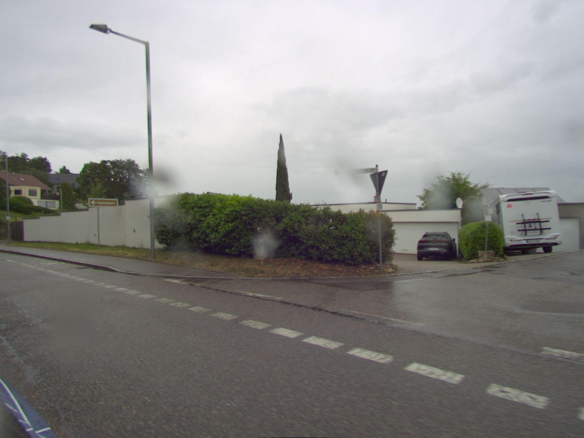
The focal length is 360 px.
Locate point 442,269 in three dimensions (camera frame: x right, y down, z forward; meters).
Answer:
(4.58, 1.49, 10.99)

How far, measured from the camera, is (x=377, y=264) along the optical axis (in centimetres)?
1078

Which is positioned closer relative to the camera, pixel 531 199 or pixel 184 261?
pixel 184 261

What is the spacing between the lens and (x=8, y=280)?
35.2 ft

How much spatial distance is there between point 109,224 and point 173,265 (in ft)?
39.0

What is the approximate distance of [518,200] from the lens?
16.6m

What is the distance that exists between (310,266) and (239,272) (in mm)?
2041

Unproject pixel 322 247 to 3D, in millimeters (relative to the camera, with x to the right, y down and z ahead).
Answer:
(894, 800, 10486)

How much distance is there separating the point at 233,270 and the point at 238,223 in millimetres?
1585

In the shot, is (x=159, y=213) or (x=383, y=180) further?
(x=159, y=213)

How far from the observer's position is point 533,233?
1618 centimetres

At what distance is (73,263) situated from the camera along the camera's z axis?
1523 cm

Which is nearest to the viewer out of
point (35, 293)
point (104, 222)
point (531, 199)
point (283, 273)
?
point (35, 293)

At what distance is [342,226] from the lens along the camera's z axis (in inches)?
415

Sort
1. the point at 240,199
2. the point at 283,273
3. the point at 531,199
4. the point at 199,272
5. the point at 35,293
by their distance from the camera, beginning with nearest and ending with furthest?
the point at 35,293 < the point at 283,273 < the point at 199,272 < the point at 240,199 < the point at 531,199

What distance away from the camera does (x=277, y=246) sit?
11.5 metres

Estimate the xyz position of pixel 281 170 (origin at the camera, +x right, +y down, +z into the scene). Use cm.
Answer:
(-89, -402, 3090)

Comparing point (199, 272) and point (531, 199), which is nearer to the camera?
point (199, 272)

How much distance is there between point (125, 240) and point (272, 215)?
1229 centimetres

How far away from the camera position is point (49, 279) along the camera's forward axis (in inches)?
428

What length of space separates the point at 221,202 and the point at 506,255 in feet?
35.4

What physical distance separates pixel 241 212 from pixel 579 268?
399 inches

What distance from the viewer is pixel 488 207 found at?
75.4 ft
